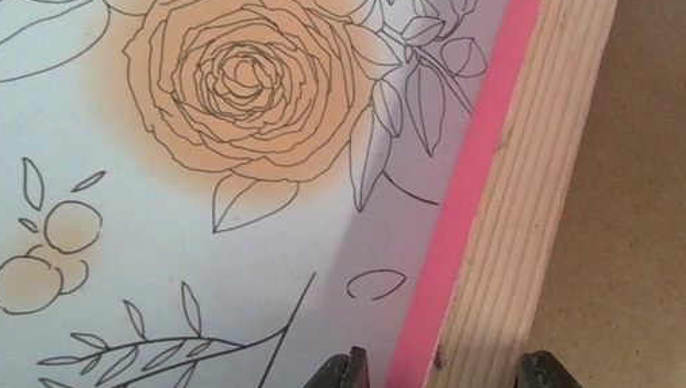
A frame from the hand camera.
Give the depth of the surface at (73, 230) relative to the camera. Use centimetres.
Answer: roughly 9.9 centimetres
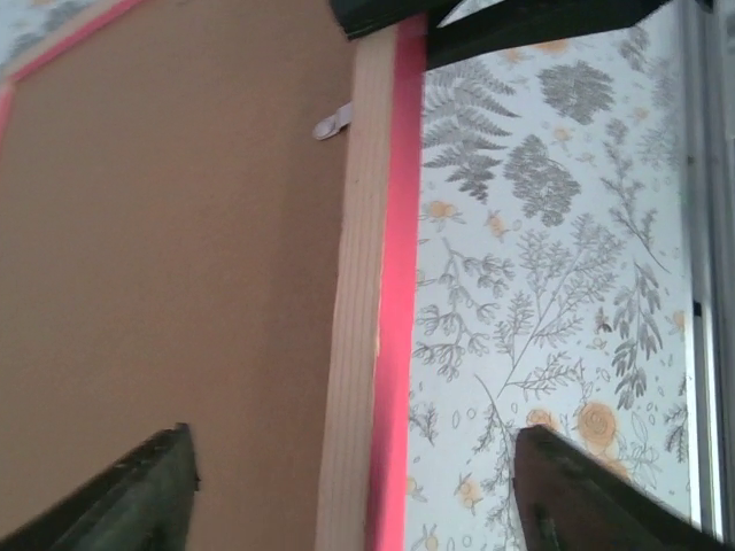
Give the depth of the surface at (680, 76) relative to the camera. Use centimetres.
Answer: roughly 42.8 centimetres
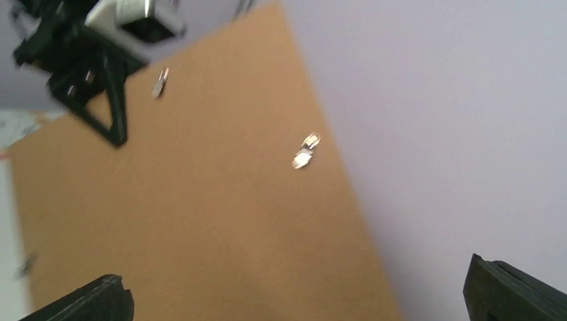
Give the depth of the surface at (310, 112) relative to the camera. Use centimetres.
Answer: roughly 24.8 centimetres
